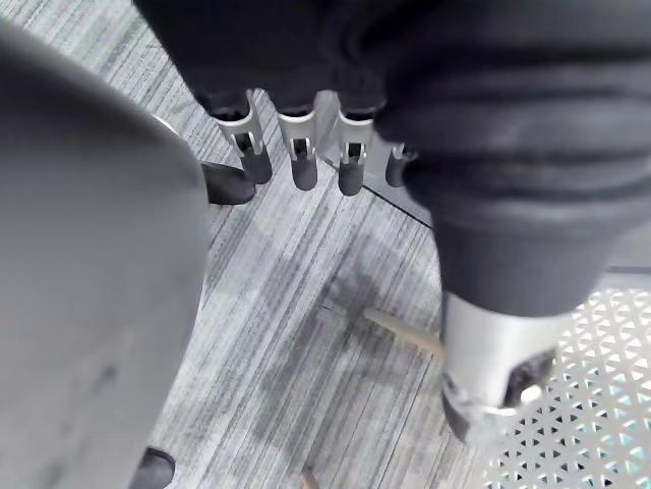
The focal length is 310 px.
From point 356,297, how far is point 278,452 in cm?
33.0

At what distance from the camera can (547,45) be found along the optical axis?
0.049 m

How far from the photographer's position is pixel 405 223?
27.83 inches

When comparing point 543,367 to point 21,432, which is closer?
point 543,367

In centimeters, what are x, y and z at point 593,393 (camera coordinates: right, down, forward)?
(18.7, 10.0, 22.0)

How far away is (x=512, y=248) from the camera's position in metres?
0.042

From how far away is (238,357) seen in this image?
1.851 ft

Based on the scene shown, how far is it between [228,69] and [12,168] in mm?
85

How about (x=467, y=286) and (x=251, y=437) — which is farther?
(x=251, y=437)

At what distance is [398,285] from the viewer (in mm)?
694

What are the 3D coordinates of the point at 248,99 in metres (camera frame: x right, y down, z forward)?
(-0.033, -0.060, 0.118)

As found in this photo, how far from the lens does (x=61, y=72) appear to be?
12.9cm

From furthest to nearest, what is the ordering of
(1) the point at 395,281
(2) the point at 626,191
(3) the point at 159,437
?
1. (1) the point at 395,281
2. (3) the point at 159,437
3. (2) the point at 626,191

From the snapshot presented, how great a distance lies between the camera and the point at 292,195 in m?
0.610

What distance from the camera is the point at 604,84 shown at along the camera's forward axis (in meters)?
0.036

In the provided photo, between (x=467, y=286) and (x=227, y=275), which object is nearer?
(x=467, y=286)

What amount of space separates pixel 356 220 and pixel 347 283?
137 mm

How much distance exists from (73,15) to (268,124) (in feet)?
1.126

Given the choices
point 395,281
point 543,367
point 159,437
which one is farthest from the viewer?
point 395,281

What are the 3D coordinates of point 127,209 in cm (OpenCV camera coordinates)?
(-9.9, -2.2, 14.7)

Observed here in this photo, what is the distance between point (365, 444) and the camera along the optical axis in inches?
25.60

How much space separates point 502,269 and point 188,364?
59.2 cm

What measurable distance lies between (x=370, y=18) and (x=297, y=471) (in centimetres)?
71.4
